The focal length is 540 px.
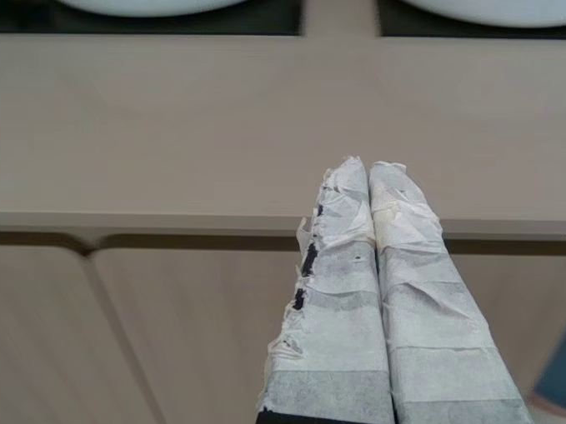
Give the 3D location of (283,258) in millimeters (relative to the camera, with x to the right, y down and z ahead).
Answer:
(2, 34, 402)

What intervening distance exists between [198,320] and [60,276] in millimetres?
115

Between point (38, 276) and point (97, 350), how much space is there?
0.363 ft

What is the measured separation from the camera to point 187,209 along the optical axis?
1.282ft

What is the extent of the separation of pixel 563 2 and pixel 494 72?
0.402 ft

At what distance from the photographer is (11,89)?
51.2cm

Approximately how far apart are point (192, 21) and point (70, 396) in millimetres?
422

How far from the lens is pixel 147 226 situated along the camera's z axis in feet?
1.284

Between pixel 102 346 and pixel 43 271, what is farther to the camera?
pixel 102 346

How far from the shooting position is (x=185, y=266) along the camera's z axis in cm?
41.7

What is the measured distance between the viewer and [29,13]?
62.0 centimetres

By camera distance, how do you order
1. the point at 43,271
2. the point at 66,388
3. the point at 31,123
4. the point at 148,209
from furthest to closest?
the point at 66,388
the point at 31,123
the point at 43,271
the point at 148,209

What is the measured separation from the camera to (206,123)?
0.462m

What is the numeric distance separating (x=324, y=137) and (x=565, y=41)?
0.299 metres

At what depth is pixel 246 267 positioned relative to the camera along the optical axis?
41.3cm

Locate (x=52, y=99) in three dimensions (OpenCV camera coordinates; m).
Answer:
(-0.203, -0.101, 0.496)

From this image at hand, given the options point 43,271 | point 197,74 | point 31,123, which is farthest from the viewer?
point 197,74

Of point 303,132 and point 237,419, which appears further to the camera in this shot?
point 237,419

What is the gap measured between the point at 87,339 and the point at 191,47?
0.986 ft

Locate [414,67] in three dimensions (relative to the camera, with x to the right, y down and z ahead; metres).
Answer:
(0.128, -0.140, 0.513)

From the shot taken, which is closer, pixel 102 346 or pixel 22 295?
pixel 22 295

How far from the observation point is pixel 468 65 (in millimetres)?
511

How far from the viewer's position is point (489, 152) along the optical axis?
42.0cm
